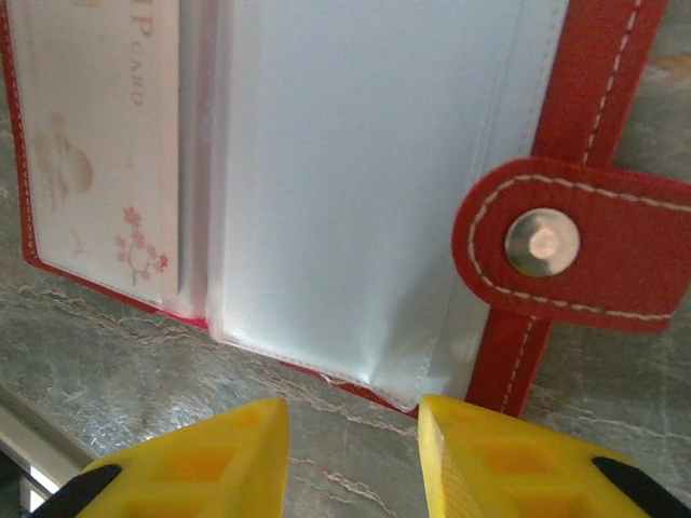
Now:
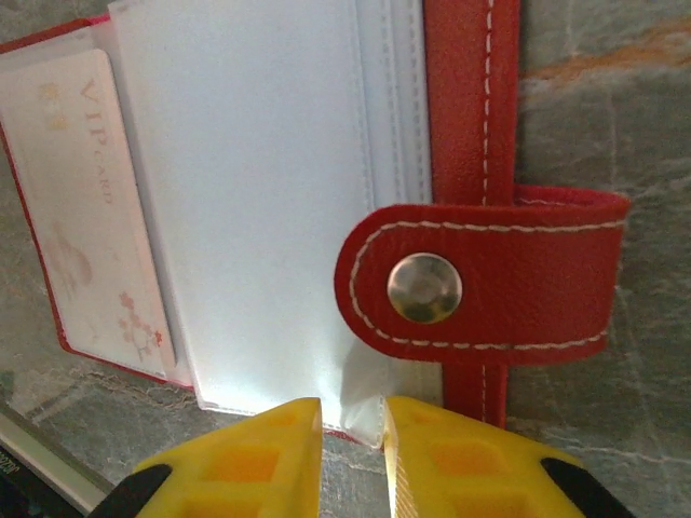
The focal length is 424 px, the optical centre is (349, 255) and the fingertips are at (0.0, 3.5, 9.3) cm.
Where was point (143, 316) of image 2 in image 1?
[149, 236]
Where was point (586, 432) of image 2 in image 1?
[601, 405]
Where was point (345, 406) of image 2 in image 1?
[382, 364]
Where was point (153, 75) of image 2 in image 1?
out of view
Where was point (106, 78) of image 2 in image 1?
out of view
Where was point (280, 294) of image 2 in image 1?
[345, 237]
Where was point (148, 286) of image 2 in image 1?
[165, 204]
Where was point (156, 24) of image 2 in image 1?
out of view
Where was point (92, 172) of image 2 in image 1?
[123, 64]
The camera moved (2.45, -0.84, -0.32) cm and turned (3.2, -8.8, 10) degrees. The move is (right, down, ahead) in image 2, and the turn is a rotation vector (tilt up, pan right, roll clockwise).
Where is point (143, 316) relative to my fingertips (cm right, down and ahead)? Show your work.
In image 1: (149, 236)
Lens distortion: small
With the camera's turn undone = (149, 236) rotated by (-3.2, 8.8, -10) degrees = (225, 288)
Parallax in x = 225 − 143 = 82 px
Pixels from centre = 225 − 349 = -124 px
Depth = (focal length × move right − pixels from centre × move ahead) ÷ parallax = (424 × 2.45 − (-124) × (-0.32)) ÷ 82 = (1038.8 − 39.68) ÷ 82 = 999.12 ÷ 82 = 12.2 cm
Right of the camera = (x − centre x) × depth ÷ focal length = (143 − 349) × 12.2 ÷ 424 = -5.9 cm
Down from the camera = (y − centre y) × depth ÷ focal length = (316 − 255) × 12.2 ÷ 424 = 1.8 cm
Offset = (right, down, depth) − fingertips = (-5.9, 1.8, 12.2) − (0.0, 3.5, 9.3) = (-5.9, -1.7, 2.9) cm
Is that point where the fingertips would close? no
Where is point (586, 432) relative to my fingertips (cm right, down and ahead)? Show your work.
In image 1: (601, 405)
Lens distortion: small
With the camera's turn undone = (601, 405) rotated by (-3.2, 8.8, -10) degrees = (734, 393)
Parallax in x = 734 − 586 = 148 px
Pixels from centre = 734 − 349 = 385 px
Depth = (focal length × move right − pixels from centre × move ahead) ÷ parallax = (424 × 2.45 − 385 × (-0.32)) ÷ 148 = (1038.8 − (-123.2)) ÷ 148 = 1162 ÷ 148 = 7.9 cm
Right of the camera = (x − centre x) × depth ÷ focal length = (586 − 349) × 7.9 ÷ 424 = 4.4 cm
Down from the camera = (y − centre y) × depth ÷ focal length = (432 − 255) × 7.9 ÷ 424 = 3.3 cm
Offset = (right, down, depth) − fingertips = (4.4, 3.3, 7.9) − (0.0, 3.5, 9.3) = (4.4, -0.2, -1.4) cm
Is that point where the fingertips would close? maybe
